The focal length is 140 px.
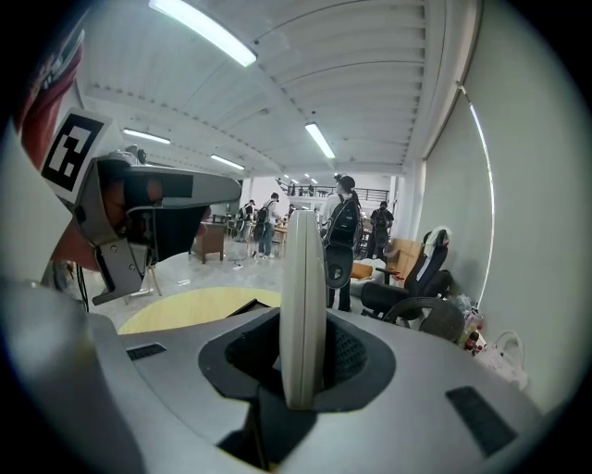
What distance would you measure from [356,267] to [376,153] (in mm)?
2865

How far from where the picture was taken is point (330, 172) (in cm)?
408.1

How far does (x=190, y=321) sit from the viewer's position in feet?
0.92

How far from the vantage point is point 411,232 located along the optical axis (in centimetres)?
232.2

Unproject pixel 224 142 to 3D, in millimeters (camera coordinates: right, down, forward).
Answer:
(-2134, -2766, 3191)

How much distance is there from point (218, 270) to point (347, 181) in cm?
260.6

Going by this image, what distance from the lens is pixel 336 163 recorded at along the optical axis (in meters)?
3.91

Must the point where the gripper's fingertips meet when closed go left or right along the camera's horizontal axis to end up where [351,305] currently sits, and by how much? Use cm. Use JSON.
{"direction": "right", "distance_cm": 75.6}

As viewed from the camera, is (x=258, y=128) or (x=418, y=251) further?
(x=258, y=128)

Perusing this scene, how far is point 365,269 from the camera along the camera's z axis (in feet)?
8.10

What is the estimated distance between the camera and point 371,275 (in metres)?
2.38

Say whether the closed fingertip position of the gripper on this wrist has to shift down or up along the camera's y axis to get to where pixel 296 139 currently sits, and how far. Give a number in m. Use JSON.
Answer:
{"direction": "up", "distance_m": 2.530}

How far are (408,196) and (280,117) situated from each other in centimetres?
319.7

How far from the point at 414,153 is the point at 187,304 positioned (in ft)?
12.34

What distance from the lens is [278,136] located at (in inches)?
116.15

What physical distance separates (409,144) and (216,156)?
16.848 ft

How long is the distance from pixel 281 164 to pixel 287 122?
224.4cm

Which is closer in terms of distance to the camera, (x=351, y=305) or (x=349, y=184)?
(x=349, y=184)

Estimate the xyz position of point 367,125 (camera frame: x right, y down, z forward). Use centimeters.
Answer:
(127.9, -220.2, 209.4)

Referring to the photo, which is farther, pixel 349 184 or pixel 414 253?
pixel 414 253

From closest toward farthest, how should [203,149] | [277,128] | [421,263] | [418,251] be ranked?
[421,263] < [418,251] < [277,128] < [203,149]

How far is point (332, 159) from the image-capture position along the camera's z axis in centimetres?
370.1

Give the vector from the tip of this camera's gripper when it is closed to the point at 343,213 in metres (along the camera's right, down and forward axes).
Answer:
(0.440, -0.329, 1.262)

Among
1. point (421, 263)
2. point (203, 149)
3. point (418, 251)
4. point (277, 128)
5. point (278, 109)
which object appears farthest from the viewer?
point (203, 149)

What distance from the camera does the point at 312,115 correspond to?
212.7cm

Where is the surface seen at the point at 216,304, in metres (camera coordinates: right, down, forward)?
(-0.259, 0.196, 0.379)

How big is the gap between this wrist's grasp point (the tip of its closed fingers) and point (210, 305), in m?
0.40
